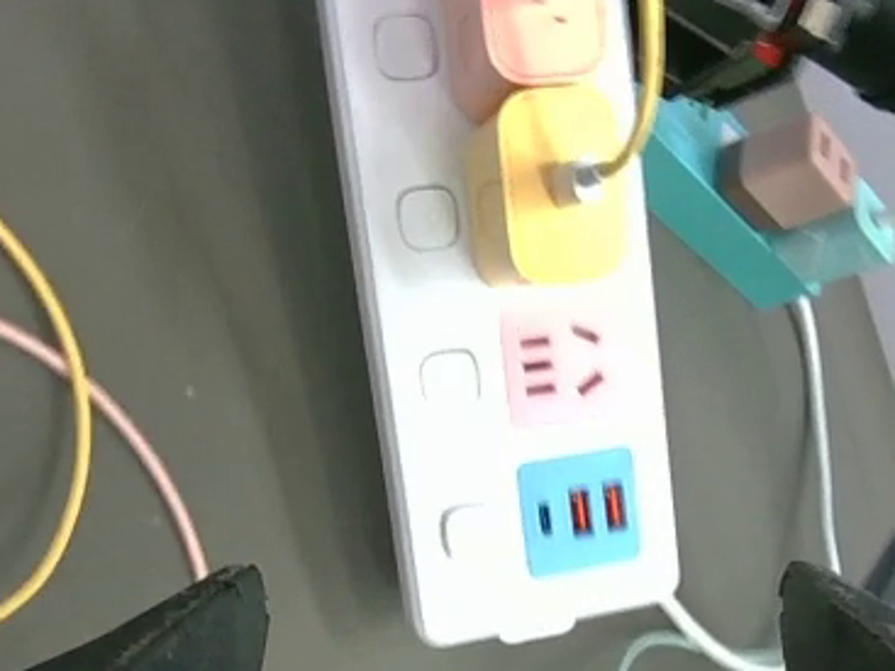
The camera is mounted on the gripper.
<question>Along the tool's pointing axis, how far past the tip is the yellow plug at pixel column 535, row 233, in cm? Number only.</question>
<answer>9.7</answer>
